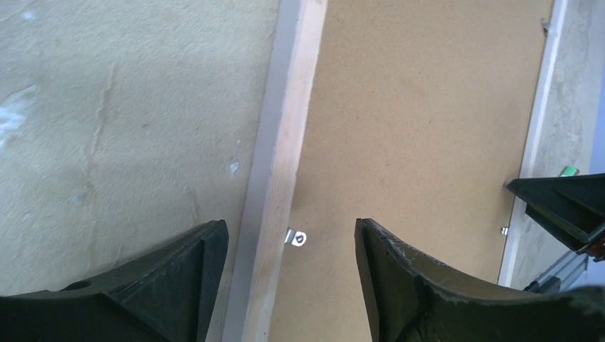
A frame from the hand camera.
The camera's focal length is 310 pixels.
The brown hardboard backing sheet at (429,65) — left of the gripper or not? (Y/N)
N
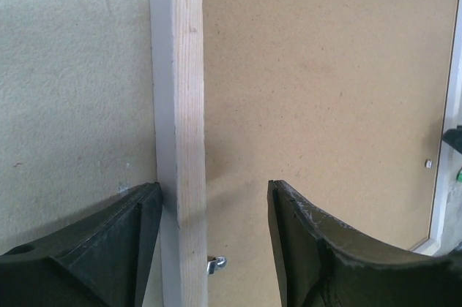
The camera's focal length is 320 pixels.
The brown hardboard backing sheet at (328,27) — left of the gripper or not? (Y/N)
N
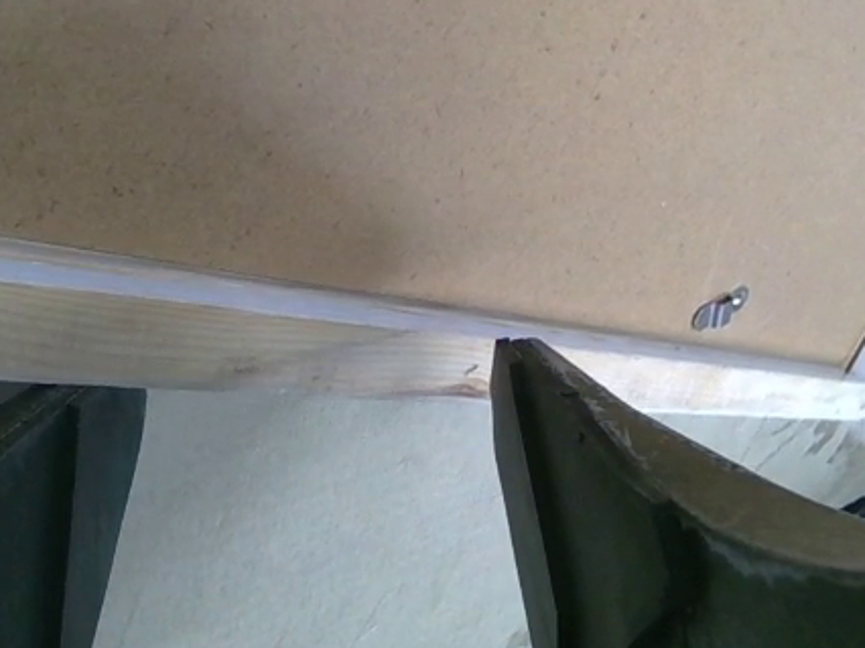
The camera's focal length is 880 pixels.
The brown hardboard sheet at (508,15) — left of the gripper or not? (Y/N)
N
